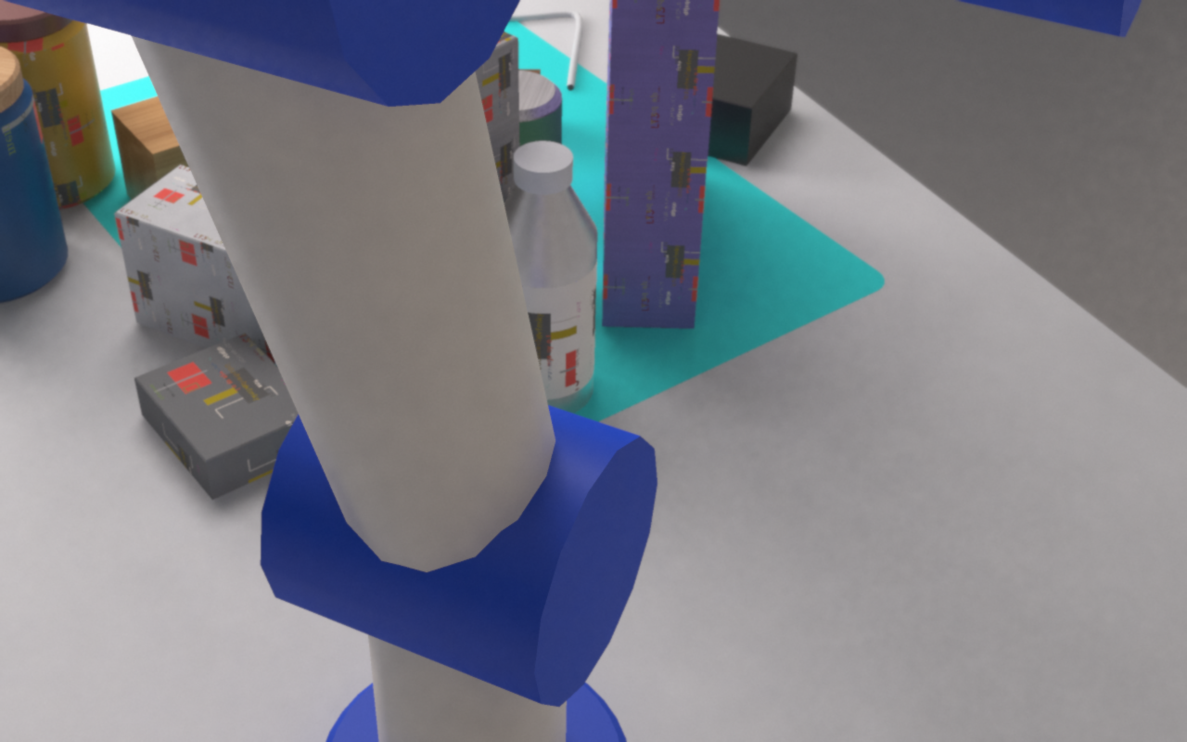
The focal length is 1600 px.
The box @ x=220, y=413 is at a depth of 840 millimetres.
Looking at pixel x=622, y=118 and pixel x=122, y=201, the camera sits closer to pixel x=622, y=118.
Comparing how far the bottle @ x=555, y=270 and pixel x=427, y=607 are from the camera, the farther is the bottle @ x=555, y=270.
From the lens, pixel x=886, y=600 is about 786 millimetres away.
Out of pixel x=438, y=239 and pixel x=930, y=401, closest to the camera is pixel x=438, y=239.
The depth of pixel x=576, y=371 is 870 millimetres.
